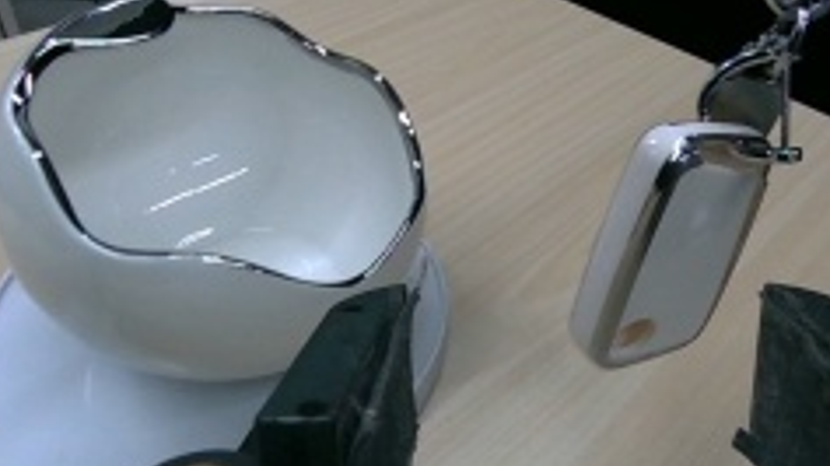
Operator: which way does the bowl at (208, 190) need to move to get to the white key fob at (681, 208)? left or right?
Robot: right
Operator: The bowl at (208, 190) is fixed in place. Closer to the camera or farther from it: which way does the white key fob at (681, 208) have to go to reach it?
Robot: farther
